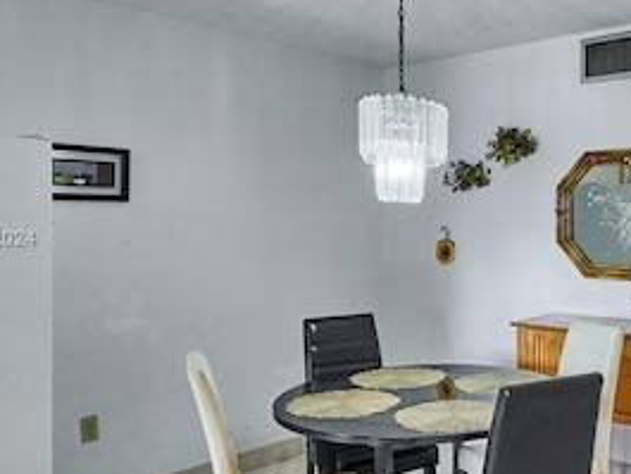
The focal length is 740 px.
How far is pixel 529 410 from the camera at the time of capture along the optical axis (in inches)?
75.3

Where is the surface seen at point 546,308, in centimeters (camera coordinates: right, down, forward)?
(131, 41, 405)

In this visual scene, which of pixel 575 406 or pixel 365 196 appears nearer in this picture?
pixel 575 406

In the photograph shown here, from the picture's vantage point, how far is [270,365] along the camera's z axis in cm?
443

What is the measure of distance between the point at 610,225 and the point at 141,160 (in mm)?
2414

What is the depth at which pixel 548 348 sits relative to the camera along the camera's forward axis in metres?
3.57

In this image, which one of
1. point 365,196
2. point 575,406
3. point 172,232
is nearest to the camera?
point 575,406

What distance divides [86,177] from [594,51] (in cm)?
259

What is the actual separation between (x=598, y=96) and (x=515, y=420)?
2.49 m

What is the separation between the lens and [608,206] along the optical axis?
3756 mm

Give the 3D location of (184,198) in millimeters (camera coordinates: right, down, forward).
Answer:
(-632, -195, 4130)

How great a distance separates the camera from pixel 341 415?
8.33 ft

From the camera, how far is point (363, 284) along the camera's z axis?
489cm

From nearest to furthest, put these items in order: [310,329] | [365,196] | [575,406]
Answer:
[575,406], [310,329], [365,196]

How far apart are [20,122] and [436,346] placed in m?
2.56

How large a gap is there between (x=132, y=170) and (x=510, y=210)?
6.66 ft

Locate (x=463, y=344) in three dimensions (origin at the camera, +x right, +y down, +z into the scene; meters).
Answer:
(0.92, 0.67, 4.54)

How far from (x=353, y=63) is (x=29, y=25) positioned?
6.21ft

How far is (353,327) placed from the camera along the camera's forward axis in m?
3.56

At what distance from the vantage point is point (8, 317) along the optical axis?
285 centimetres

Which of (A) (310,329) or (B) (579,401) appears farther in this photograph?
(A) (310,329)

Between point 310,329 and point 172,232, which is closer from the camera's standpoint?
point 310,329

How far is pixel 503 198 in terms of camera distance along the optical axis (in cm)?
430
